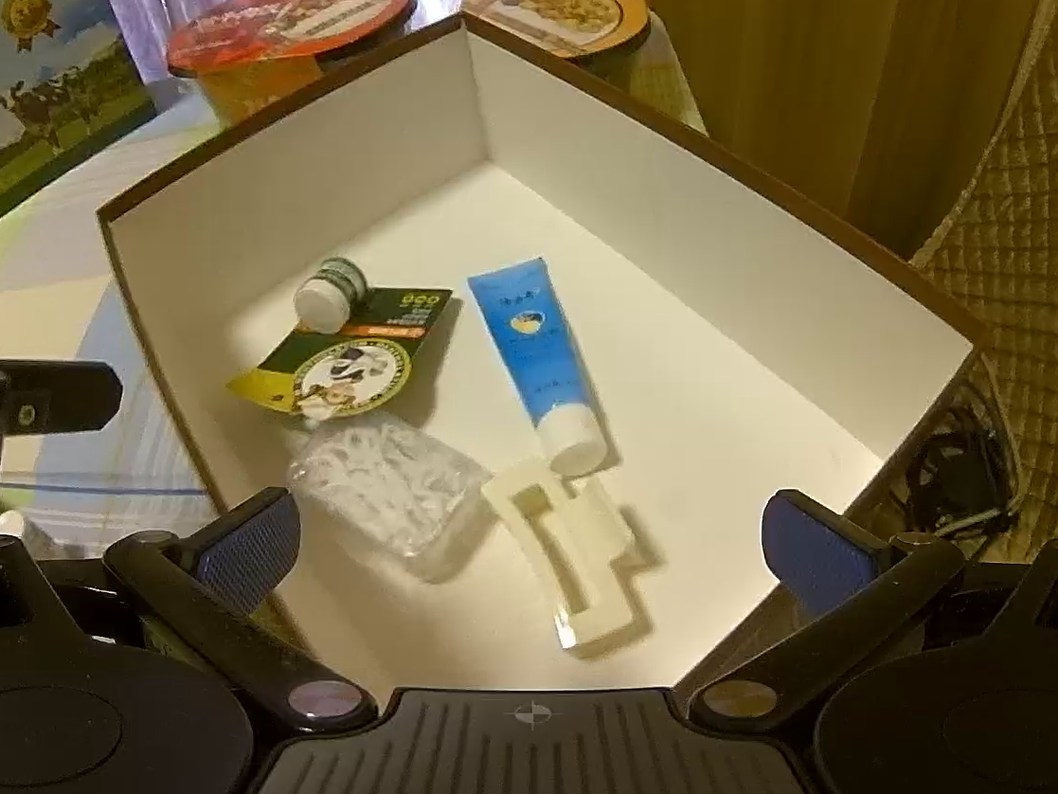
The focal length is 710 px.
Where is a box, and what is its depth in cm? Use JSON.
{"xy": [9, 78], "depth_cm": 46.2}
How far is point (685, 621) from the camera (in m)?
0.285
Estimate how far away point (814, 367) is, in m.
0.322
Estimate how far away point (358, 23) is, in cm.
46.7
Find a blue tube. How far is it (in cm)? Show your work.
Location: (520, 304)
Edges: (513, 380), (576, 358)
Apparent size = √((576 − 513)² + (380 − 358)²) = 67 px
Actual size ≈ 3.4 cm
Depth = focal length × actual size ÷ apparent size = 710 × 3.4 ÷ 67 = 36.0 cm
